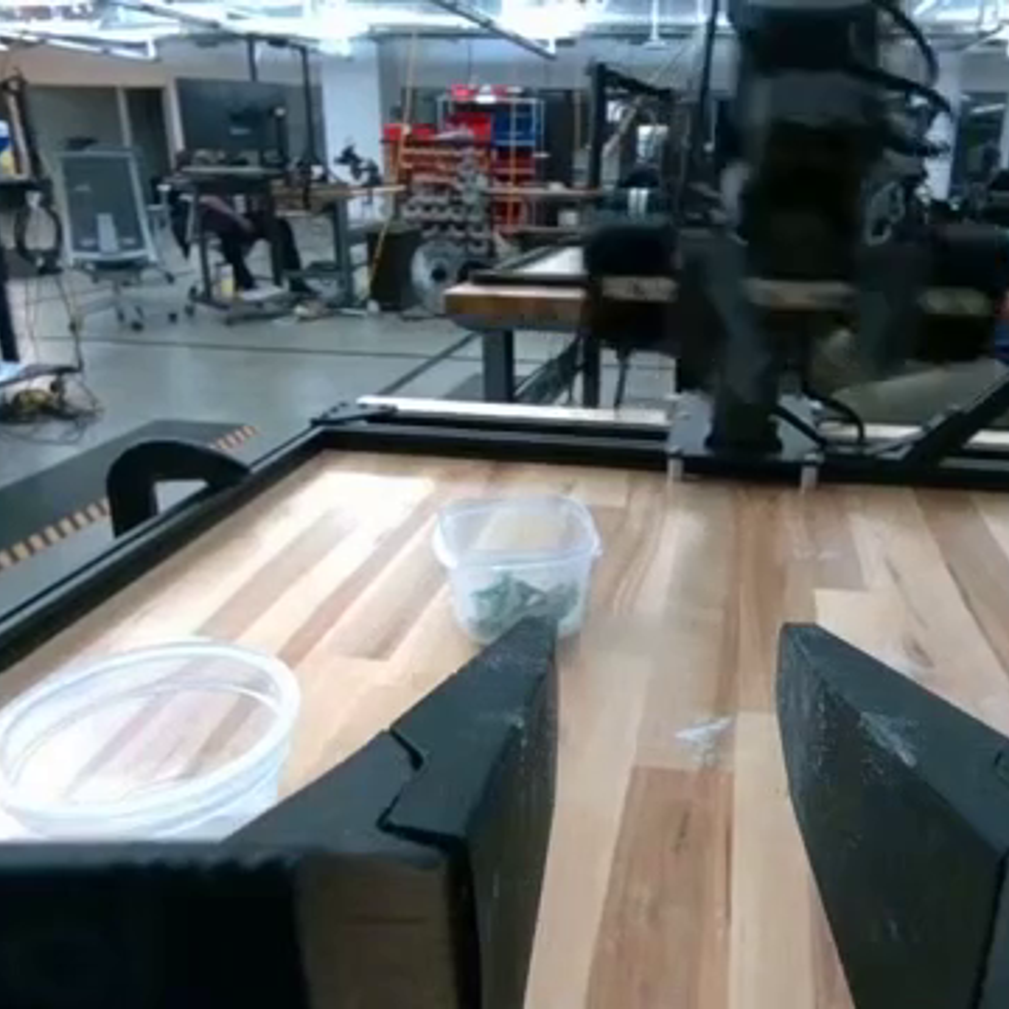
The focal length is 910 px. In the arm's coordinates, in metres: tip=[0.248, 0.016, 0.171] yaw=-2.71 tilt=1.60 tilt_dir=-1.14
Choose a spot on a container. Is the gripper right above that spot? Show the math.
Container: pixel (519, 575)
Going straight down, the gripper lands: below the picture
Error right in the picture: about -0.051 m
Error up in the picture: about 0.336 m
Picture right, in the arm's axes = (cos(yaw), sin(yaw)) = (cos(-2.71), sin(-2.71)) = (-0.908, -0.418)
Picture up, in the arm's axes = (-sin(yaw), cos(yaw)) = (0.418, -0.908)
Move = error right * picture right + error up * picture up = -0.051 * (-0.908, -0.418) + 0.336 * (0.418, -0.908) = (0.187, -0.284) m
New position = tip + move = (0.248, 0.016) + (0.187, -0.284) = (0.435, -0.268) m
Length of the move = sqrt(0.187^2 + (-0.284)^2) = 0.340 m
Lined up (within 0.02 m)? 0.340 >= 0.02, so no
